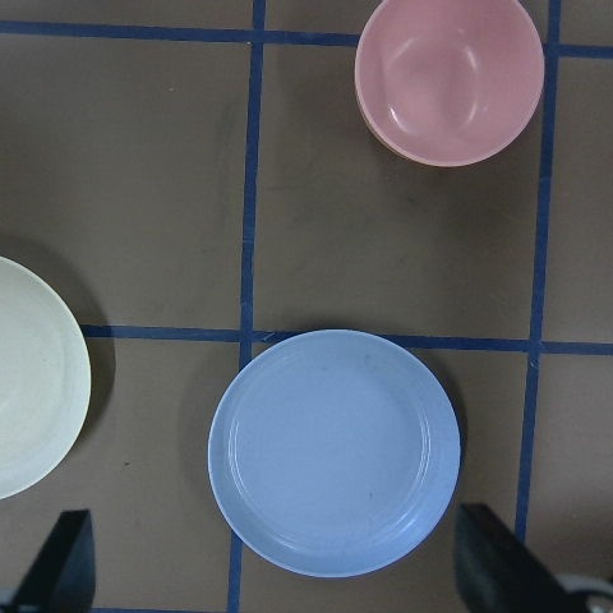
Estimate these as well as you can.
the pink plate at (448,70) or the blue plate at (335,433) nearest fingertips:
The blue plate.
